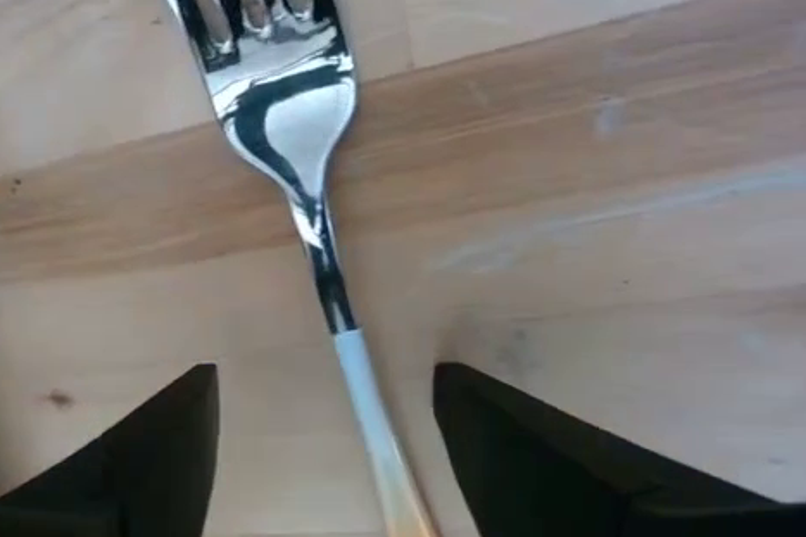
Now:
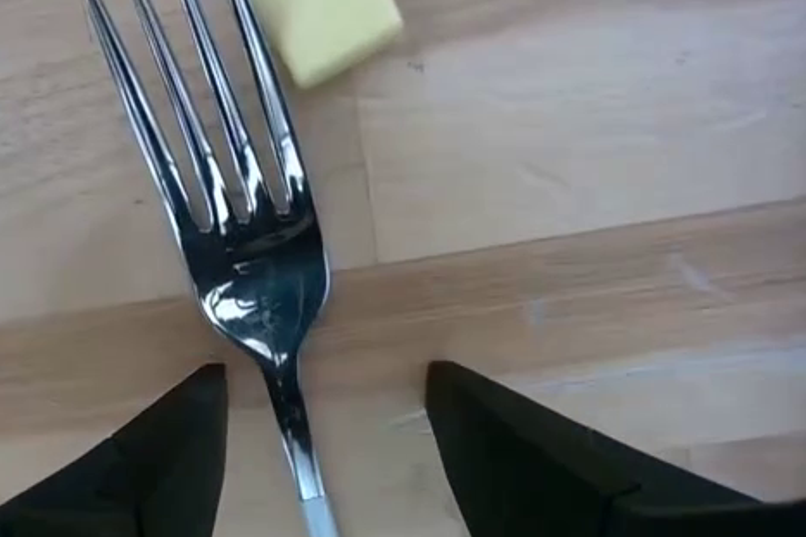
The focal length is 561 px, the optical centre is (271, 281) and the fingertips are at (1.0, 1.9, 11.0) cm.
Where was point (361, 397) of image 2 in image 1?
[403, 229]
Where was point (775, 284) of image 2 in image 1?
out of view
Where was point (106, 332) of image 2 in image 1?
[137, 171]
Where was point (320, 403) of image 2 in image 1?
[355, 236]
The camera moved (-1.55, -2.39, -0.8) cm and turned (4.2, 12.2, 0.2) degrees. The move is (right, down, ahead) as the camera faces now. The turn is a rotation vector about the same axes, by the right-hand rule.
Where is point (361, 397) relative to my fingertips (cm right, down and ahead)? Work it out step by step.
Match in image 1: (403, 229)
Lens distortion: small
With the camera's turn undone = (403, 229) rotated by (-4.2, -12.2, -0.2) degrees = (281, 271)
Shift in y = 271 − 397 = -126 px
Pixels from centre = 271 − 281 = -10 px
Depth = (focal length × move down − pixels from centre × move ahead) / shift = (561 × (-2.39) − (-10) × (-0.8)) / (-126) = (-1340.79 − 8) / (-126) = -1348.79 / (-126) = 10.7 cm
Right of the camera = (x − centre x) × depth / focal length = (361 − 271) × 10.7 / 561 = 1.7 cm
Down from the camera = (y − centre y) × depth / focal length = (397 − 281) × 10.7 / 561 = 2.2 cm
Offset = (right, down, depth) − fingertips = (1.7, 2.2, 10.7) − (1.0, 1.9, 11.0) = (0.7, 0.3, -0.3) cm
Would closing now pinch that exact spot? yes
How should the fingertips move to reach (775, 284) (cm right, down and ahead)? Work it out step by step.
Match in image 1: out of view, so can't triangulate
Estimated depth ≈ 9.6 cm
Right of the camera = (x − centre x) × depth / focal length = (775 − 271) × 9.6 / 561 = 8.6 cm
Down from the camera = (y − centre y) × depth / focal length = (284 − 281) × 9.6 / 561 = 0.1 cm
Offset = (right, down, depth) − fingertips = (8.6, 0.1, 9.6) − (1.0, 1.9, 11.0) = (7.6, -1.8, -1.4) cm
Would closing now pinch that exact spot? no
